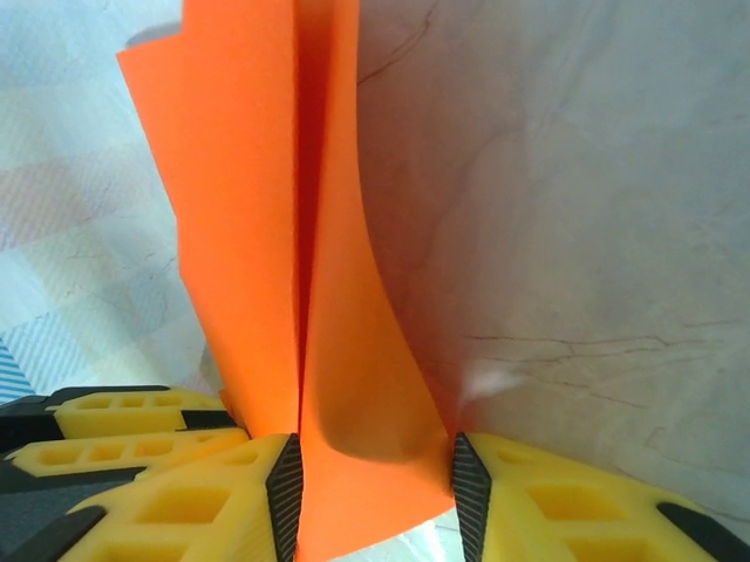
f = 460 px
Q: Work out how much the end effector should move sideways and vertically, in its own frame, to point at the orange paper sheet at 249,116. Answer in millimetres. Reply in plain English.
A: To center the orange paper sheet at 249,116 on the tool axis, the gripper moves 24 mm to the left and 63 mm up.
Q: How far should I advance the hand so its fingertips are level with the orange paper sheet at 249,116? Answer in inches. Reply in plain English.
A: In the pointing direction, the distance still to close between the jaws and the orange paper sheet at 249,116 is 0.9 in.
